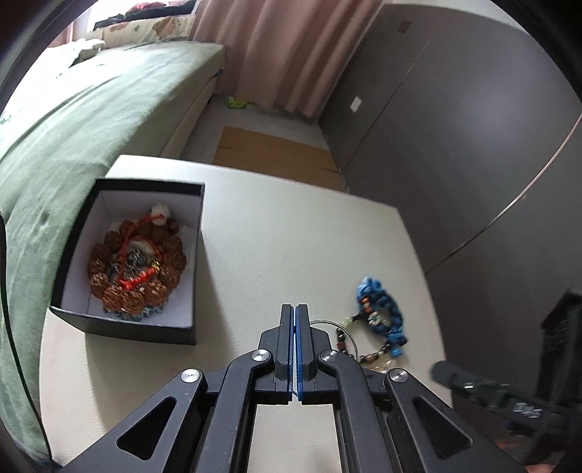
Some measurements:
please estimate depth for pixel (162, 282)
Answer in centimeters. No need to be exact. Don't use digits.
Fourteen centimetres

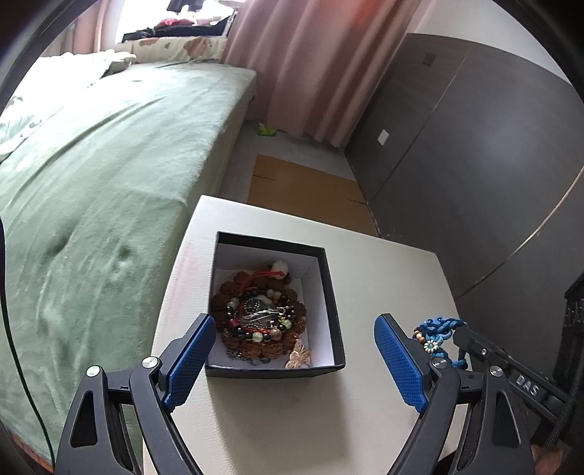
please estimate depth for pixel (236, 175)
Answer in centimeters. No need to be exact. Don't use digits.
One hundred four centimetres

